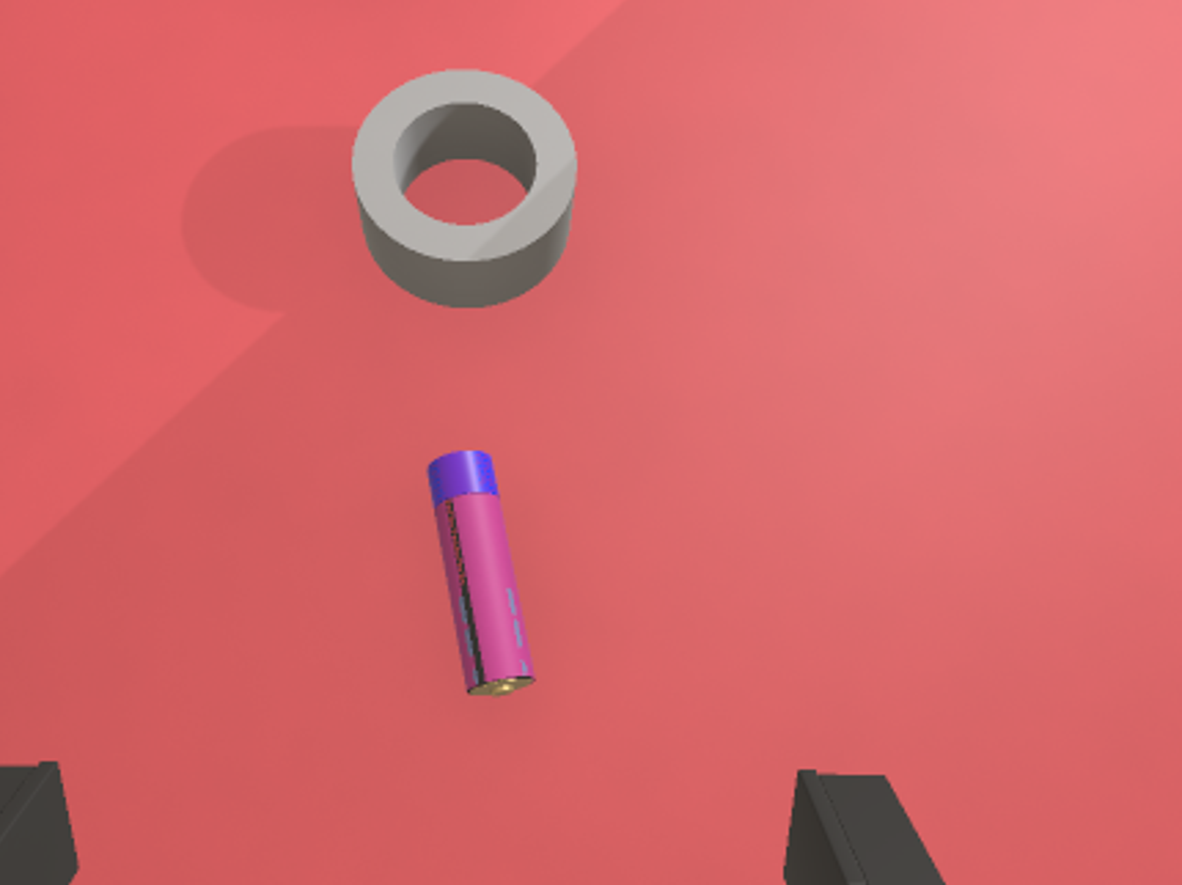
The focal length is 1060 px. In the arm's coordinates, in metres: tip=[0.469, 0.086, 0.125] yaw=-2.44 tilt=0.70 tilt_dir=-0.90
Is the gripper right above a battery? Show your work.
Battery: at (479, 575)
Where the gripper would land, going straight down: (454, 850)
Error right in the picture ≈ 0.004 m
Error up in the picture ≈ 0.054 m
Picture right, in the arm's axes = (cos(yaw), sin(yaw)) = (cos(-2.44), sin(-2.44)) = (-0.764, -0.645)
Picture up, in the arm's axes = (-sin(yaw), cos(yaw)) = (0.645, -0.764)
Move = error right × picture right + error up × picture up = 0.004 × (-0.764, -0.645) + 0.054 × (0.645, -0.764) = (0.032, -0.044) m
Target = tip + move = (0.469, 0.086) + (0.032, -0.044) = (0.501, 0.042) m
Distance to move = √(0.032² + (-0.044)²) = 0.054 m
Lined up (within 0.02 m)? 0.054 ≥ 0.02, so no
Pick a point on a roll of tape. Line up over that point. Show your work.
Roll of tape: at (465, 133)
Where the gripper would land, going straight down: (454, 850)
Error right in the picture ≈ -0.001 m
Error up in the picture ≈ 0.165 m
Picture right, in the arm's axes = (cos(yaw), sin(yaw)) = (cos(-2.44), sin(-2.44)) = (-0.764, -0.645)
Picture up, in the arm's axes = (-sin(yaw), cos(yaw)) = (0.645, -0.764)
Move = error right × picture right + error up × picture up = -0.001 × (-0.764, -0.645) + 0.165 × (0.645, -0.764) = (0.107, -0.125) m
Target = tip + move = (0.469, 0.086) + (0.107, -0.125) = (0.576, -0.039) m
Distance to move = √(0.107² + (-0.125)²) = 0.165 m
Already lined up (within 0.02 m)? 0.165 ≥ 0.02, so no
